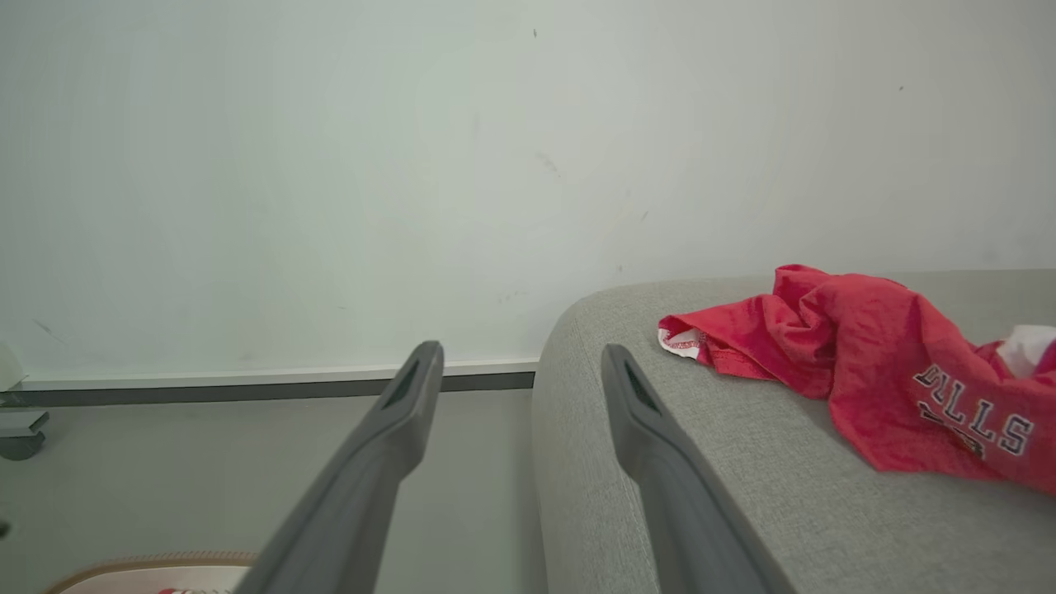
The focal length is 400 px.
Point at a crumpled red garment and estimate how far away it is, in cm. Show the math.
Location: (865, 372)
Endpoints: (846, 439), (901, 284)
Span in the image = sqrt((901 - 846)**2 + (439 - 284)**2) = 164 px
True span ~ 9.1 cm
Depth = focal length * true span / span in the image = 400 * 9.1 / 164 = 22.2 cm
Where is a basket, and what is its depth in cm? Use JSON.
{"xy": [149, 570], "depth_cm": 37.5}
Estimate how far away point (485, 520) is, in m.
0.579
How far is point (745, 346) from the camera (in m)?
0.291
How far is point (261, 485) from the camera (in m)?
0.625
